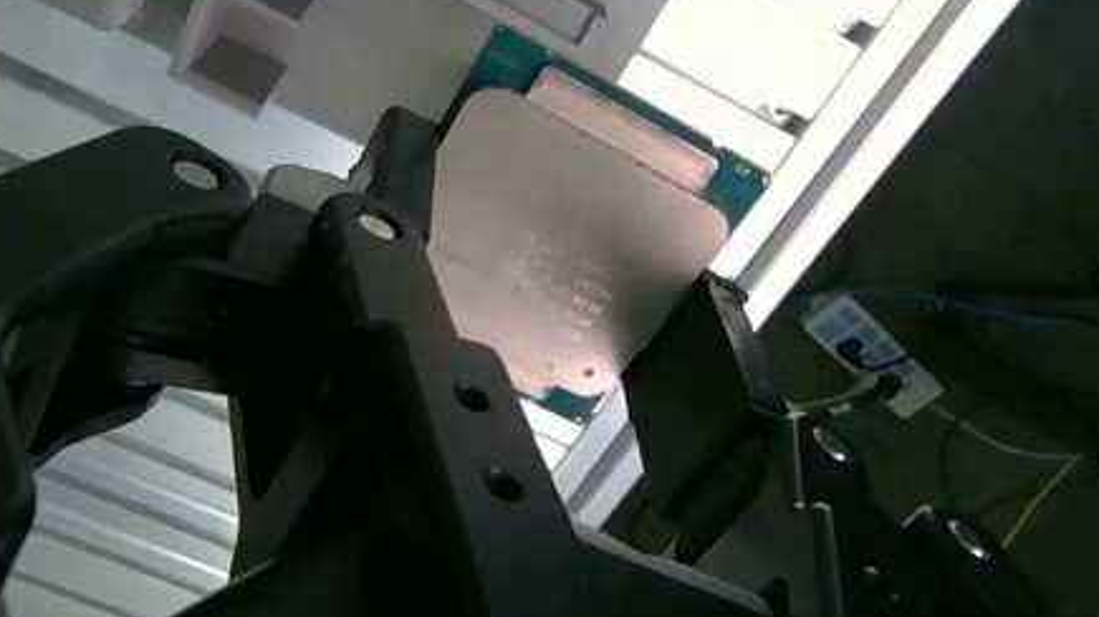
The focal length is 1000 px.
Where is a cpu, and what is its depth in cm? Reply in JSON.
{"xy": [567, 251], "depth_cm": 14.5}
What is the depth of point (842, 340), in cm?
135.5
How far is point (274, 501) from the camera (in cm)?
9.7
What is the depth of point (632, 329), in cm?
15.2
